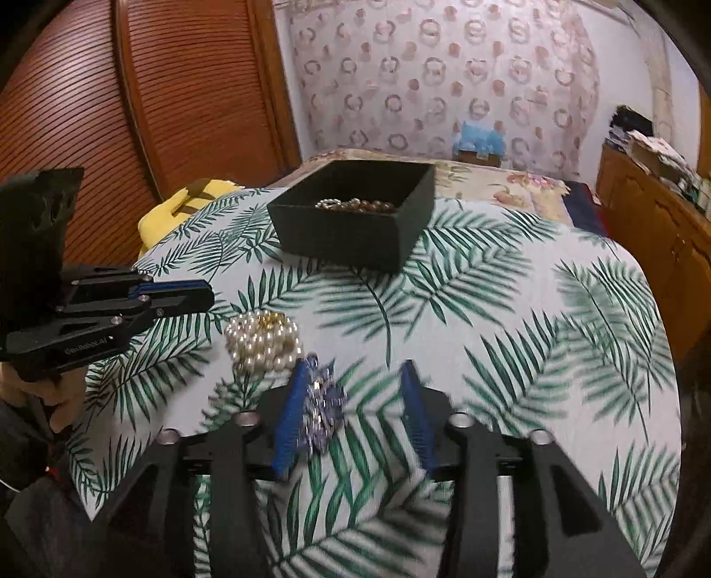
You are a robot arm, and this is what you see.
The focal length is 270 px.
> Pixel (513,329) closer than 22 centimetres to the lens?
Yes
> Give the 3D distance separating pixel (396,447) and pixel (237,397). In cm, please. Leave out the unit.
10.7
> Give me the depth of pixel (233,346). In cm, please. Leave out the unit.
17.6
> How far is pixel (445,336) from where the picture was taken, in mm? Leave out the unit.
176
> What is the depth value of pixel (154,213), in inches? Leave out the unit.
22.1
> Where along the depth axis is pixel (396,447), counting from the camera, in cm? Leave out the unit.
13.1
